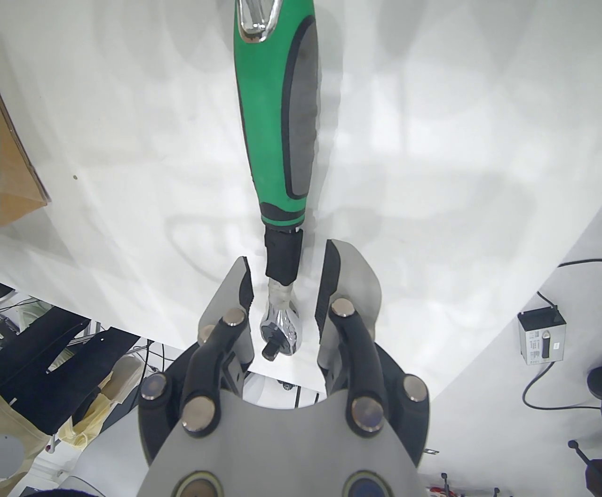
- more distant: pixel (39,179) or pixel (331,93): pixel (39,179)
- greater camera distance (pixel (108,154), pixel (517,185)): pixel (108,154)
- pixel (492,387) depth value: 105.9 cm
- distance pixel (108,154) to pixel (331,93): 14.0 cm
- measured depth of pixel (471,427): 129.8 cm
